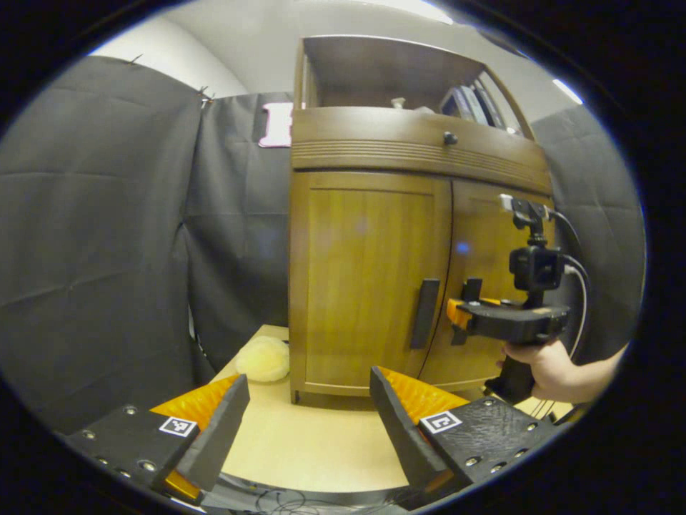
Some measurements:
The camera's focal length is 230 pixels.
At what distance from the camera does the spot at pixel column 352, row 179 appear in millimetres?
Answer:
376 mm.
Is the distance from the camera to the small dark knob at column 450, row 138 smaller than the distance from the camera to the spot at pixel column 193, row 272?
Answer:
Yes.
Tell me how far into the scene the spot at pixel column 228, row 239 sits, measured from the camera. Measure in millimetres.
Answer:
950 mm.
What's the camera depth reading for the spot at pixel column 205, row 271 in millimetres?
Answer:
917 mm.
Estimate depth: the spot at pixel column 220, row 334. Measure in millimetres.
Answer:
964 mm.
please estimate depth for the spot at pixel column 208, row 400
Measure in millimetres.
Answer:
82 mm.
